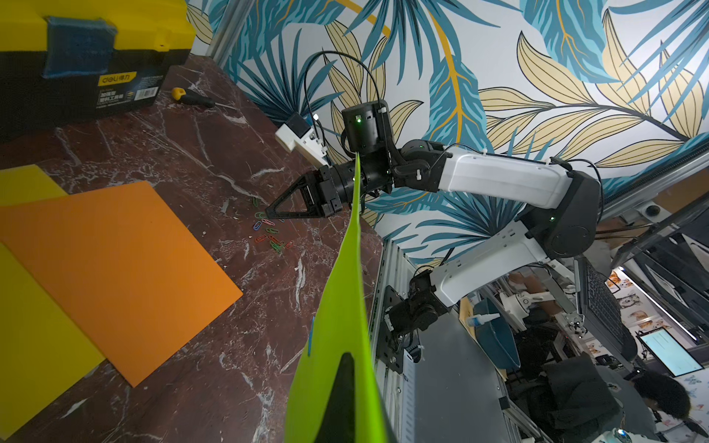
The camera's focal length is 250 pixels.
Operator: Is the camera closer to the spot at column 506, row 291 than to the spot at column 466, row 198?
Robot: no
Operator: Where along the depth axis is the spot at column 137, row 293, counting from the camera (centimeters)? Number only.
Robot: 28.4
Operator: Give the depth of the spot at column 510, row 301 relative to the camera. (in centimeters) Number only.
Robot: 129.7
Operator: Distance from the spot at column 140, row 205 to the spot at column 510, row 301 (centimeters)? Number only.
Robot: 152.4
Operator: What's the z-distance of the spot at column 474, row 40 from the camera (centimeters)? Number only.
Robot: 57.9
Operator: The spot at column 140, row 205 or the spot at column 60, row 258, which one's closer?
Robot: spot at column 60, row 258
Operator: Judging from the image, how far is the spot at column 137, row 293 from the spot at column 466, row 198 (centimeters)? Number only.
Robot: 76.0
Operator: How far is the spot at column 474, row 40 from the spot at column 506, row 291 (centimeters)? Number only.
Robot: 123.5
